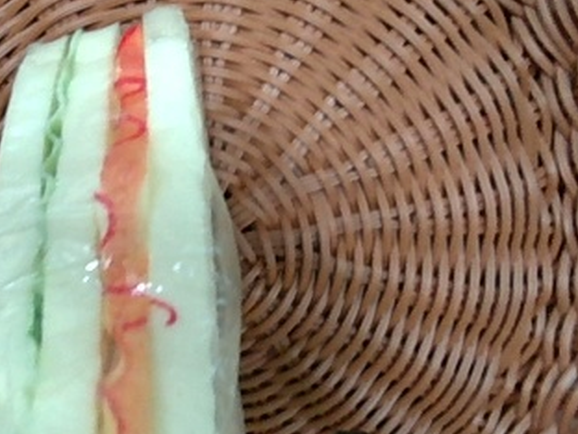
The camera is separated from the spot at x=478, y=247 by 9in.
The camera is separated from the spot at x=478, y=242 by 9in.
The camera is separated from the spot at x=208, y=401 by 5in.
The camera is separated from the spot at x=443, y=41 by 8in.
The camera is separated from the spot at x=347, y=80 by 8in.
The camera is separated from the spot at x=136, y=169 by 6in.
